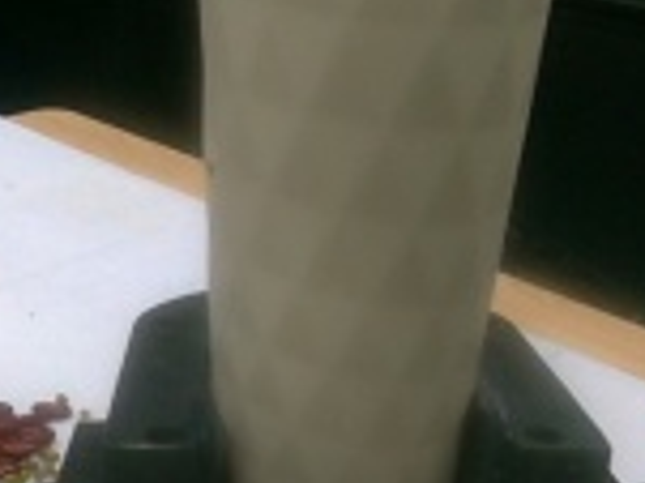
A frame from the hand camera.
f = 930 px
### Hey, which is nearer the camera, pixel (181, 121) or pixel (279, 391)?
Pixel (279, 391).

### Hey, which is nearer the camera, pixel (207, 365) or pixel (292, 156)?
Pixel (292, 156).

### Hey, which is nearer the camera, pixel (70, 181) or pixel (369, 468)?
Pixel (369, 468).

